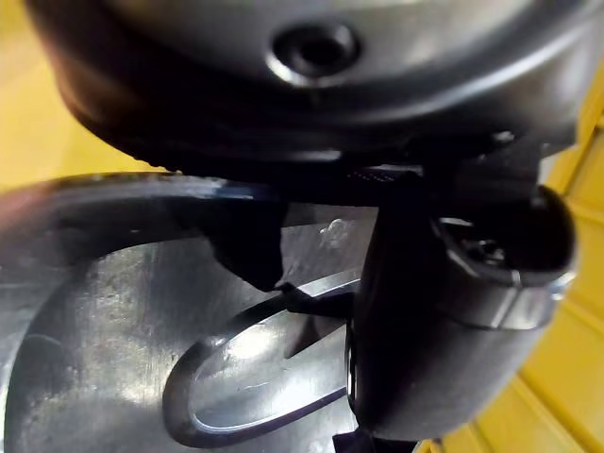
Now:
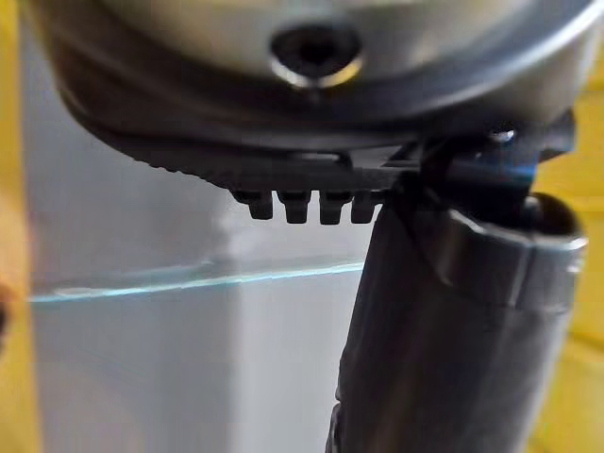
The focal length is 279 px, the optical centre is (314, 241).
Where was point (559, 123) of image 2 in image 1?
on the gripper
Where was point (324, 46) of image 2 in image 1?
on the gripper
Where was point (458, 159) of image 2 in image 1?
on the gripper
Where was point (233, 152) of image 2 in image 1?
on the gripper
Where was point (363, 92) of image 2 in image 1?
on the gripper
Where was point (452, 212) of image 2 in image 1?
on the gripper
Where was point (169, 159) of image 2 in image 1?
on the gripper
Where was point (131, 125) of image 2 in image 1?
on the gripper
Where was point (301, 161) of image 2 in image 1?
on the gripper
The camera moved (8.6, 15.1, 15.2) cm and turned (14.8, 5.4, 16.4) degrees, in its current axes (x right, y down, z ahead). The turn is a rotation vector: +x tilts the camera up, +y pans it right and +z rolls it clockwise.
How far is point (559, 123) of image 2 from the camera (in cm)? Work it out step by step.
Match in image 1: it moves with the camera, so can't triangulate
Estimated depth ≈ 4.8 cm
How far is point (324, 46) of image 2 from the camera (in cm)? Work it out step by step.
Match in image 1: it moves with the camera, so can't triangulate
Estimated depth ≈ 4.2 cm
